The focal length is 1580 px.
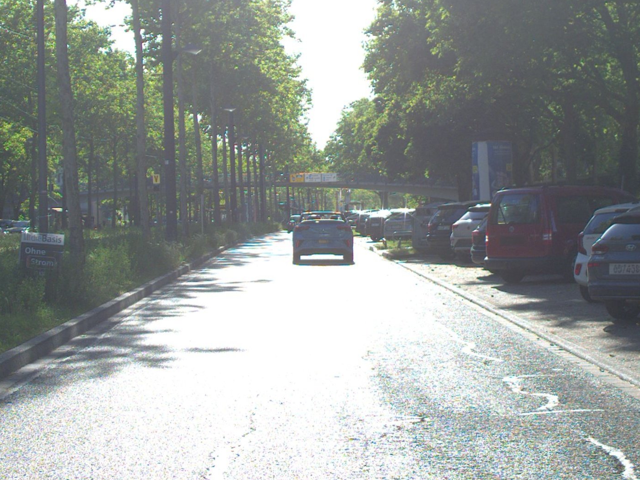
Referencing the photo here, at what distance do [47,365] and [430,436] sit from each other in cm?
581

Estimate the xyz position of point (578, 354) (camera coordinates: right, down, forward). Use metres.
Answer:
(2.74, 1.20, 16.74)

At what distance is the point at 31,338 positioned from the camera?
16.9 meters

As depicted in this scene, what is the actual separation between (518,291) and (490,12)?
13260mm

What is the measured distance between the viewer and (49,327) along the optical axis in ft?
59.8

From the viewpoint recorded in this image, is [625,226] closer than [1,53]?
Yes

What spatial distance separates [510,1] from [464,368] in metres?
25.1

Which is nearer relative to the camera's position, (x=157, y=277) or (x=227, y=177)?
(x=157, y=277)

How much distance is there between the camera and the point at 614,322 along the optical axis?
65.8ft

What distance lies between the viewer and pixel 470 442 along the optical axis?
10.4 meters

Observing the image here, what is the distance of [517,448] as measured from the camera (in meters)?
10.1

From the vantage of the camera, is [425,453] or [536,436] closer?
[425,453]

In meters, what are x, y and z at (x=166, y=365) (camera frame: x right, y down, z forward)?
(-1.50, 1.21, 15.35)

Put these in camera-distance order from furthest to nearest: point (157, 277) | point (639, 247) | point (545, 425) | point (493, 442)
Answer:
point (157, 277), point (639, 247), point (545, 425), point (493, 442)

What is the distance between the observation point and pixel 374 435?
10728mm

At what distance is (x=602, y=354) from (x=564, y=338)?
207cm

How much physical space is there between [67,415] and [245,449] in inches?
82.0

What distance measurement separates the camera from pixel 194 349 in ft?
55.9

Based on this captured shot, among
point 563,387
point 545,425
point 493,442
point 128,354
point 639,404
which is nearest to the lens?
point 493,442

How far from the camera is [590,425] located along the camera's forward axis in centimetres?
1116

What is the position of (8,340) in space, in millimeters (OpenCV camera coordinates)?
(-3259, 1042, 16449)

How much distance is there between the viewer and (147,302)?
83.7 feet

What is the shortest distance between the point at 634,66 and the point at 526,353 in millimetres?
58967
